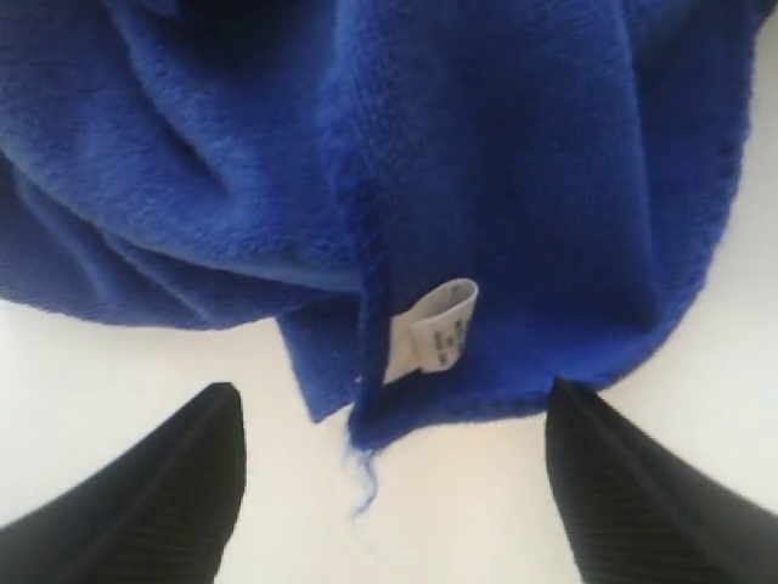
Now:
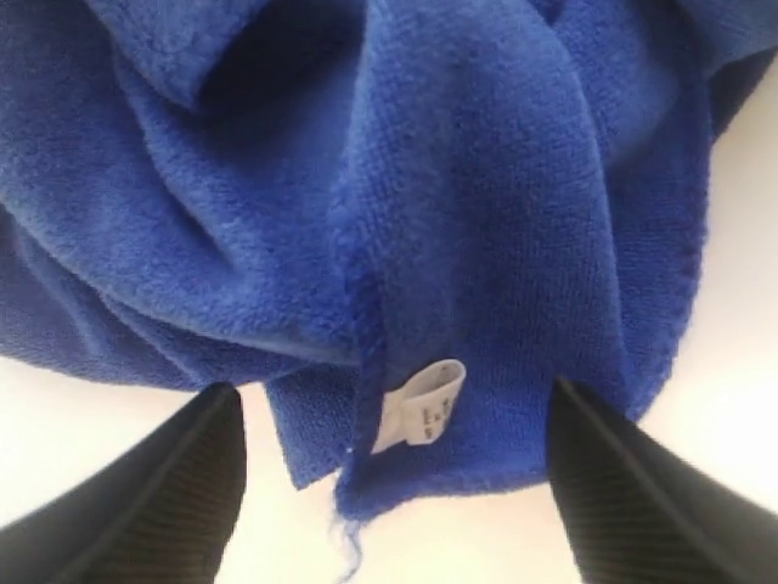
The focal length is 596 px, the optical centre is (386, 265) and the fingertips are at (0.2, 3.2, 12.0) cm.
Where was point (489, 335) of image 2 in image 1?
[503, 251]
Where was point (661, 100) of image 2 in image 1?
out of view
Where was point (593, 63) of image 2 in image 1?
out of view
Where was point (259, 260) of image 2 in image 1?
[252, 180]
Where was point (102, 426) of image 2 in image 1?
[120, 369]
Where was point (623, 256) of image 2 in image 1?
[653, 157]
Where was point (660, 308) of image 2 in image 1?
[694, 215]
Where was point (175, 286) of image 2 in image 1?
[166, 212]
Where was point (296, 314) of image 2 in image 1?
[293, 236]
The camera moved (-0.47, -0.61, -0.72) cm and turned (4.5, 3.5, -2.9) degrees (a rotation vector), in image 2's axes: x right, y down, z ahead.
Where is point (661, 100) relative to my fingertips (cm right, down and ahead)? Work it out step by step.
Match in image 1: out of view, so can't triangulate
Estimated depth ≈ 13.9 cm
Right of the camera = (x - centre x) * depth / focal length = (661 - 386) * 13.9 / 596 = 6.4 cm
Down from the camera = (y - centre y) * depth / focal length = (100 - 265) * 13.9 / 596 = -3.8 cm
Offset = (right, down, depth) - fingertips = (6.4, -3.8, 13.9) - (0.2, 3.2, 12.0) = (6.2, -7.0, 1.9) cm
Would closing now pinch that exact spot? no
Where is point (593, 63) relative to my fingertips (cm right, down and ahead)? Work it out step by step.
Match in image 1: out of view, so can't triangulate
Estimated depth ≈ 13.0 cm
Right of the camera = (x - centre x) * depth / focal length = (593 - 386) * 13.0 / 596 = 4.5 cm
Down from the camera = (y - centre y) * depth / focal length = (63 - 265) * 13.0 / 596 = -4.4 cm
Offset = (right, down, depth) - fingertips = (4.5, -4.4, 13.0) - (0.2, 3.2, 12.0) = (4.3, -7.6, 1.0) cm
Would closing now pinch that exact spot? no
